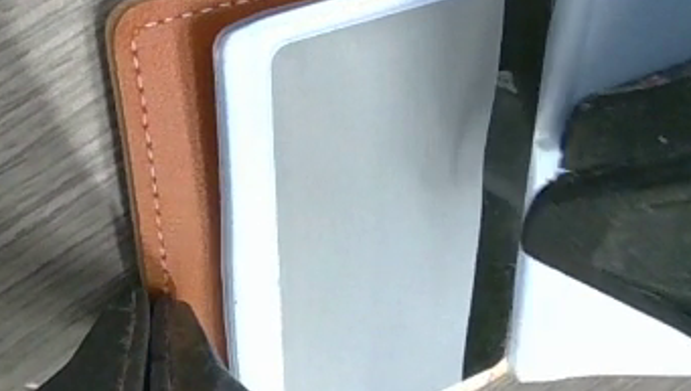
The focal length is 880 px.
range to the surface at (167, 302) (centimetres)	13.3
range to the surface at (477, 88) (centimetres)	15.8
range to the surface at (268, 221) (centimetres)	14.5
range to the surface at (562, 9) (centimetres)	15.7
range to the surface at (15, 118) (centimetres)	12.0
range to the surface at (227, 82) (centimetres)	13.0
